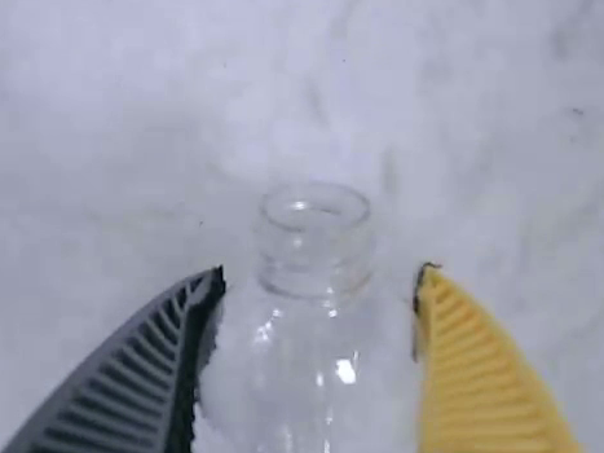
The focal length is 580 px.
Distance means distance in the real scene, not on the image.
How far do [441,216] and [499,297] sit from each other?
2.5 cm

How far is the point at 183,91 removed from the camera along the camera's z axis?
0.129 m

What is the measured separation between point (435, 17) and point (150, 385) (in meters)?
0.095

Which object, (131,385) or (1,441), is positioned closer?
(131,385)

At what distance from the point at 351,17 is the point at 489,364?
7.7 cm

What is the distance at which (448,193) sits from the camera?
136 millimetres

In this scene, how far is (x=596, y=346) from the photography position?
145mm

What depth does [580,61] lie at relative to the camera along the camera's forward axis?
5.05 inches

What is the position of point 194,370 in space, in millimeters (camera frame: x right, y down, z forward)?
(-22, 29, 119)

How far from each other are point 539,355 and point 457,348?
0.124ft

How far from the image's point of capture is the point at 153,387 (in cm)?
10.8

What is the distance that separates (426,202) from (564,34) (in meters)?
0.047

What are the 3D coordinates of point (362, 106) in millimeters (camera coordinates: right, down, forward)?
(14, -27, 130)

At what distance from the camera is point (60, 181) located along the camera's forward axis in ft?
0.442

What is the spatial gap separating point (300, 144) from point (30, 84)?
62 mm

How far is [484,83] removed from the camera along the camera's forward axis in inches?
5.09

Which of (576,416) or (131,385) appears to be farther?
(576,416)

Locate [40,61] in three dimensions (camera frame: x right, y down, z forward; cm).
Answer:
(-5.8, -3.7, 12.8)

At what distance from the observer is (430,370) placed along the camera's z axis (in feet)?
0.379

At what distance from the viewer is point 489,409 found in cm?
10.5
